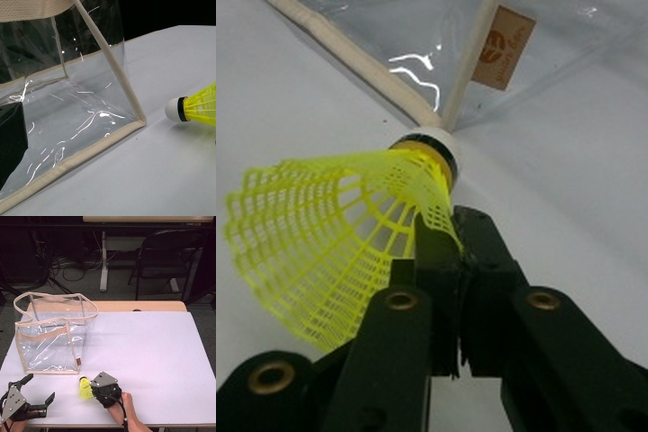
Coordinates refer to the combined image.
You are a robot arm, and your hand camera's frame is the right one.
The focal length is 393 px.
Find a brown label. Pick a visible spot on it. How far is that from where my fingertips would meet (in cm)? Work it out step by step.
Where the fingertips would meet: at (447, 238), depth ≈ 11.2 cm
Brown label: at (505, 37), depth ≈ 16.0 cm
Ahead = object depth - fingertip depth = 16.0 - 11.2 = 4.8 cm
Right of the fingertips ≈ 2.7 cm
Down from the fingertips ≈ -8.0 cm
Distance = sqrt(ahead^2 + right^2 + down^2) = sqrt(4.8^2 + 2.7^2 + (-8.0)^2) = 9.7 cm
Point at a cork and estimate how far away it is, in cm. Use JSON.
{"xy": [427, 147], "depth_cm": 11.2}
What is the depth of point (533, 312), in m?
0.066
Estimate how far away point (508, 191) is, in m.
0.168
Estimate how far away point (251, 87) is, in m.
0.193
